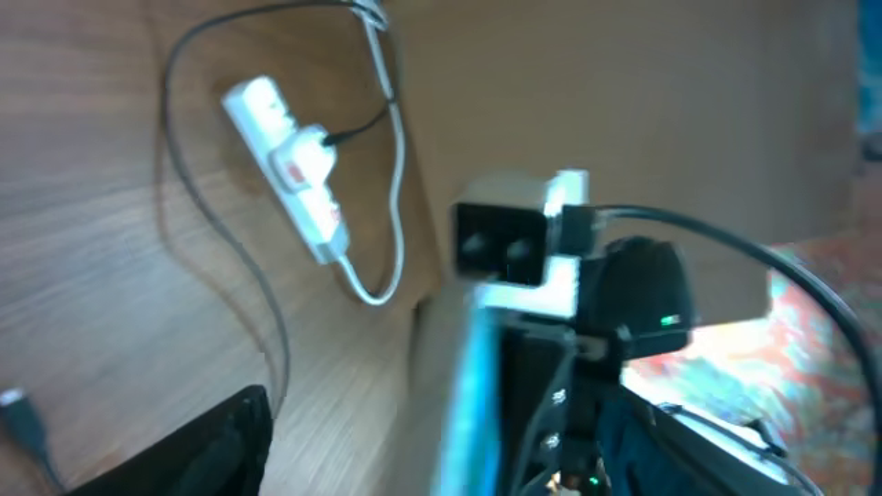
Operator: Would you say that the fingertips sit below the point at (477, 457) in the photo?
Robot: no
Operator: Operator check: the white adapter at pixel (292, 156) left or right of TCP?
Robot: left
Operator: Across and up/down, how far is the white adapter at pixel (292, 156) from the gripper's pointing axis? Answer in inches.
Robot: left 5.3, then down 1.2
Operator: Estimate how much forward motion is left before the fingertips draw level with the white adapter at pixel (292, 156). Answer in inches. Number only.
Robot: 13.1
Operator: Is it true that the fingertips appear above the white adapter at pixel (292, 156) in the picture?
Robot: no
